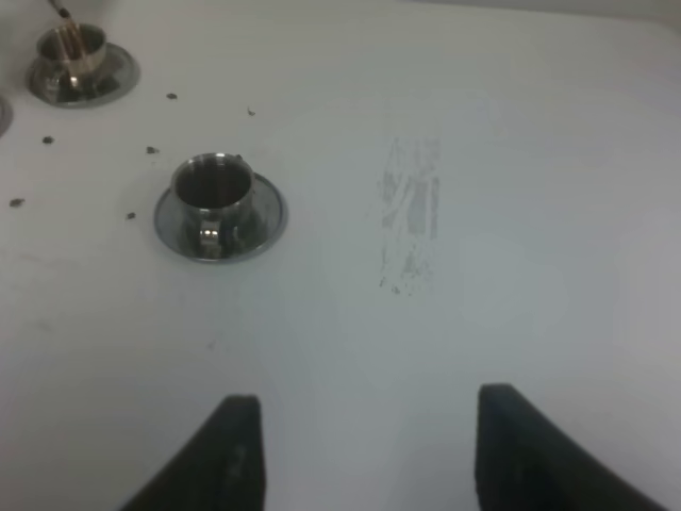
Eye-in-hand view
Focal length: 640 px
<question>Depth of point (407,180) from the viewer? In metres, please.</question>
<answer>0.503 meters</answer>
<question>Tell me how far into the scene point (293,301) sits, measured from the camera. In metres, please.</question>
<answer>0.427 meters</answer>
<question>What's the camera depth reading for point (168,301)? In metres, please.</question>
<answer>0.425 meters</answer>
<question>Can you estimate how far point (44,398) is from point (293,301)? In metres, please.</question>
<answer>0.159 meters</answer>
